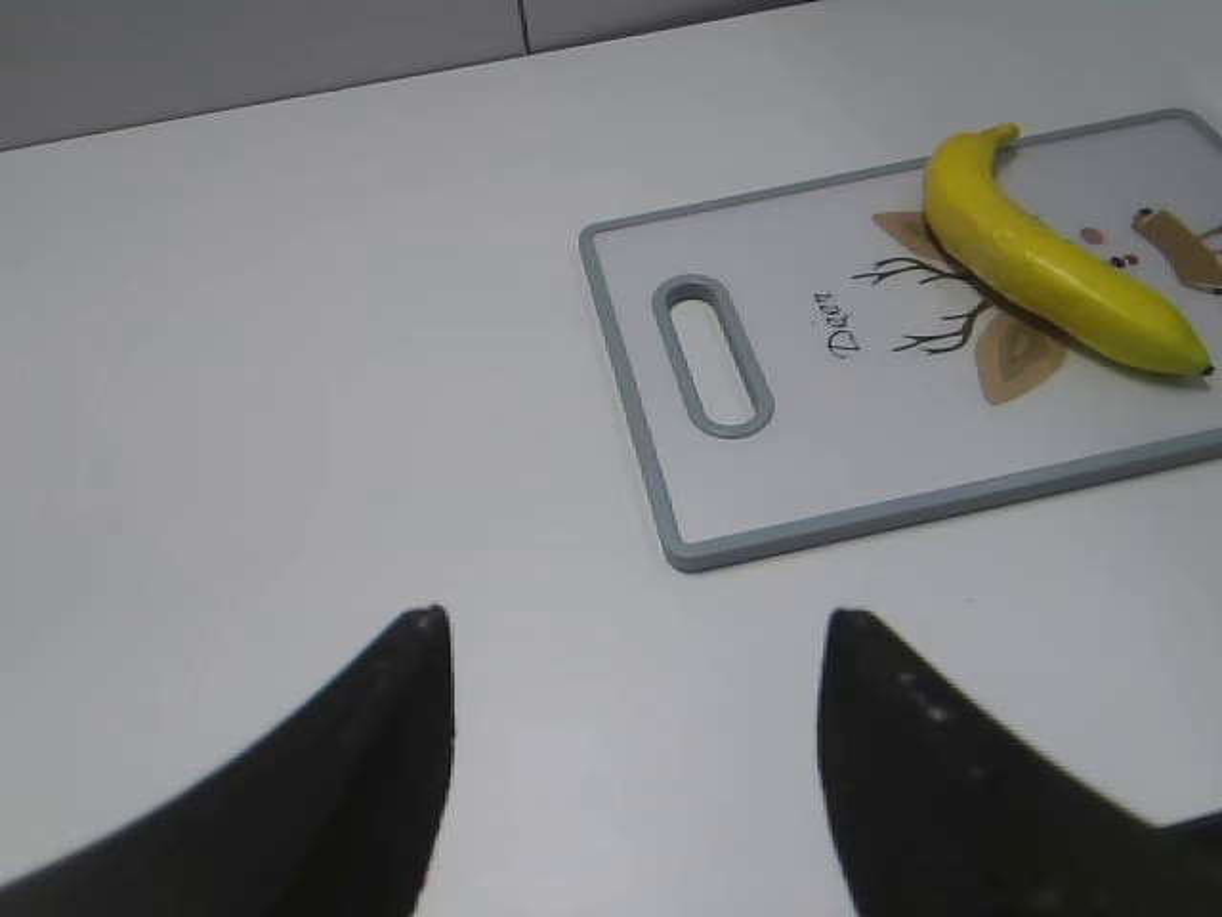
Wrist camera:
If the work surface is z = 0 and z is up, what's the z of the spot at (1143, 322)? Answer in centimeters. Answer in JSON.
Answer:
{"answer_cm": 3.5}
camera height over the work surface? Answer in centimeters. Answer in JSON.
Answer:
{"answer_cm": 33.9}
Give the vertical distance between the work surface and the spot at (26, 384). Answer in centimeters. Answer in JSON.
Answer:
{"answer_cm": 0.0}
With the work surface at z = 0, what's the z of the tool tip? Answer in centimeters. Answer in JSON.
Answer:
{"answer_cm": 22.5}
